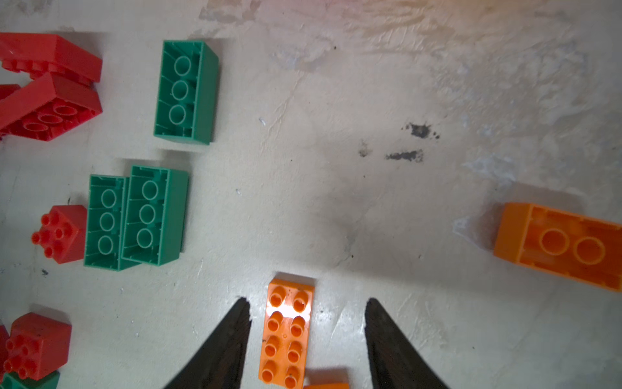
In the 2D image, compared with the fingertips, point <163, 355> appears lower.
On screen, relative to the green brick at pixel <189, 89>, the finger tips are lower.
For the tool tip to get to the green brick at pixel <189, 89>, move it 0.08 m to the left, 0.08 m up and 0.10 m forward.
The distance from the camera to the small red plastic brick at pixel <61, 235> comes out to 0.17 m.
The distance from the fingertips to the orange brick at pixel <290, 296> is 0.06 m.
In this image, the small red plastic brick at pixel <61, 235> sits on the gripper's left.
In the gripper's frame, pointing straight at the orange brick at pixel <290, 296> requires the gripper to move down.
